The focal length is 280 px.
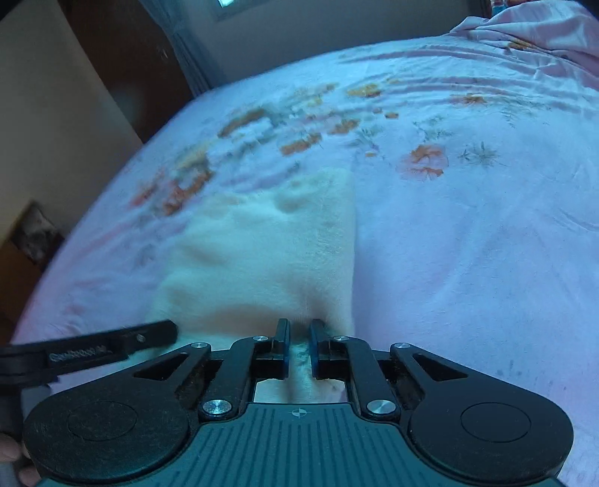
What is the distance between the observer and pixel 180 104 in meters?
1.830

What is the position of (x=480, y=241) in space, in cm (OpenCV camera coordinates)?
(13.6, -1.3, 17.8)

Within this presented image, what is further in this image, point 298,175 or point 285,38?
point 285,38

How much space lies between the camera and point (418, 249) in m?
0.197

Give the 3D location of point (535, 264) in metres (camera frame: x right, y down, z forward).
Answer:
(0.167, 0.004, 0.145)

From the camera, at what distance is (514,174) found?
19.8 cm

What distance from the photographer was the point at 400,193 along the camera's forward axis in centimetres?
24.1

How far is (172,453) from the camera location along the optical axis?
0.129 feet

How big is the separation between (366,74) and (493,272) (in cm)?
55.5

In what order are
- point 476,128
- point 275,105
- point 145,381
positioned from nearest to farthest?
1. point 145,381
2. point 476,128
3. point 275,105

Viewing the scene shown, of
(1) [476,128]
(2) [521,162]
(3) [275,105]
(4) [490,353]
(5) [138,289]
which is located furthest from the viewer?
(3) [275,105]

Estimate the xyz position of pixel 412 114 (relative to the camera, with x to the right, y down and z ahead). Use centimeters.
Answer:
(15.9, -20.2, 33.1)

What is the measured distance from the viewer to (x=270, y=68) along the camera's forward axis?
1.548m

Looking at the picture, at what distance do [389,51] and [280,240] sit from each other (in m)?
0.781

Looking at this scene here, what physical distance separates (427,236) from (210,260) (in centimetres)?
17.8

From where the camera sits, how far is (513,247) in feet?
0.531

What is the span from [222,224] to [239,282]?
0.100 meters

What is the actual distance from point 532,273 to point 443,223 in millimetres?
83

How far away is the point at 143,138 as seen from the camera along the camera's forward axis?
2229 millimetres

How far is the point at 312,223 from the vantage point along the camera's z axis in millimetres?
187

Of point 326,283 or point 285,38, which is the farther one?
point 285,38

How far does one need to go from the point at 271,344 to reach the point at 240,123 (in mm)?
578

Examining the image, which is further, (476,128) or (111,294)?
(111,294)
